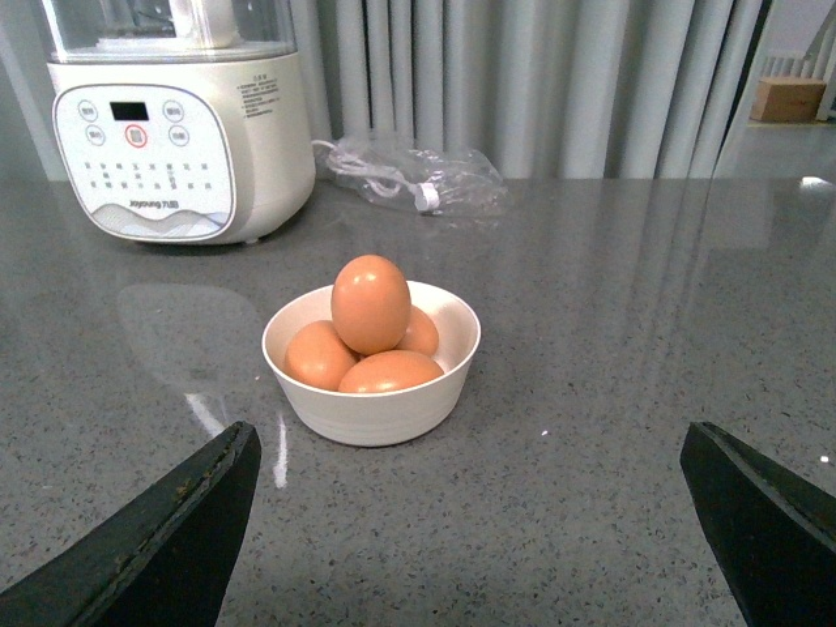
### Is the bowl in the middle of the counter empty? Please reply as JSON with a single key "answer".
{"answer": "no"}

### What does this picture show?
It shows a white bowl of brown eggs on a dark speckled counter, with a white kitchen appliance behind it and a gripper's dark fingers in the foreground.

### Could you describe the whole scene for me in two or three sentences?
A white bowl holding several brown eggs sits on a dark speckled countertop, with two dark gripper fingers reaching in from the lower corners. Behind it on the left is a white Joyoung kitchen appliance with a control panel, next to a clear plastic bag with a white cord. Pale curtains hang in the background, and a small brown box is visible at the upper right.

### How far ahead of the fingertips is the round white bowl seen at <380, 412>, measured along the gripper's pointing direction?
That'd be 0.116 meters.

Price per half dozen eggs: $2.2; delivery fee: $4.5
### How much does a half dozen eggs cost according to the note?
$2.2 per half dozen

